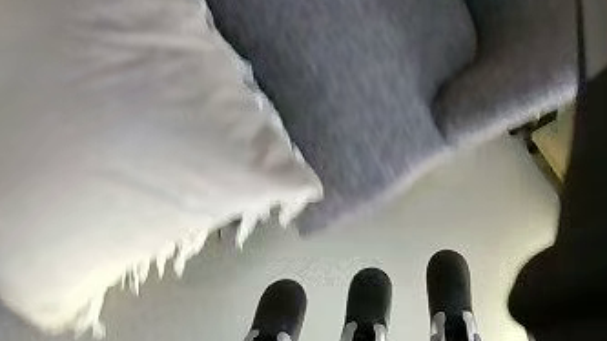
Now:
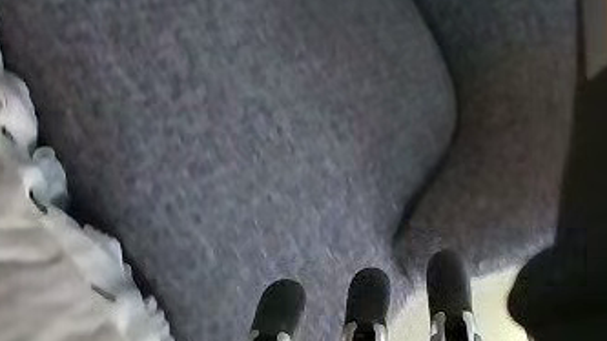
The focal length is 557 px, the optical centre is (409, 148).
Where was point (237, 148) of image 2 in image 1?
[328, 8]
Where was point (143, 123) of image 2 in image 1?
out of view
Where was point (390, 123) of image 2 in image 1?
[427, 27]
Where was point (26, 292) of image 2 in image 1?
[206, 68]
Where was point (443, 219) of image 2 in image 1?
[470, 85]
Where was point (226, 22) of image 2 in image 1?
out of view
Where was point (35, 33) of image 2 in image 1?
out of view
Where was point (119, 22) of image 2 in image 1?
out of view
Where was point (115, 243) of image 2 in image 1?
[248, 63]
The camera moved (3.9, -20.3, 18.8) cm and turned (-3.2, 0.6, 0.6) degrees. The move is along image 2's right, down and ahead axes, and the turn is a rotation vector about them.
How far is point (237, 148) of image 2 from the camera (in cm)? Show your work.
Match in image 1: (328, 8)
Lens distortion: small
With the camera's turn undone = (328, 8) rotated by (3.2, -0.6, -0.6) degrees = (319, -25)
Disparity in y = -25 - 148 = -173 px
Pixels from centre = -25 - 148 = -173 px
Depth = (focal length * move down - pixels from centre * move ahead) / disparity = (557 * (-20.3) - (-173) * 18.8) / (-173) = (-11307.1 - (-3252.4)) / (-173) = -8054.7 / (-173) = 46.6 cm
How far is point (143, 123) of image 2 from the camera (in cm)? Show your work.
Match in image 1: out of view, so can't triangulate
Depth ≈ 42.3 cm
